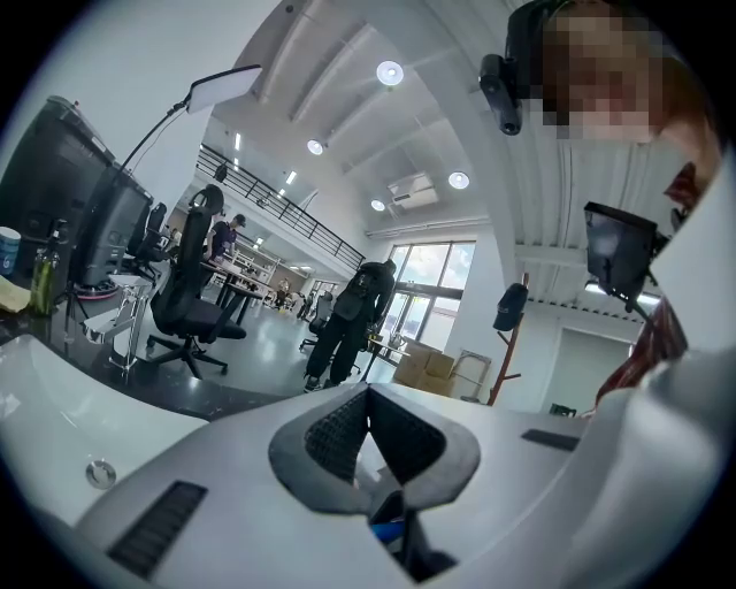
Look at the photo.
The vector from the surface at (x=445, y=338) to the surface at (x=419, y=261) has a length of 2.9m.
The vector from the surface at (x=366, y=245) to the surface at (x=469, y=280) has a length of 4.8m.
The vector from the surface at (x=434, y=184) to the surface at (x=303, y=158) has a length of 4.7m.
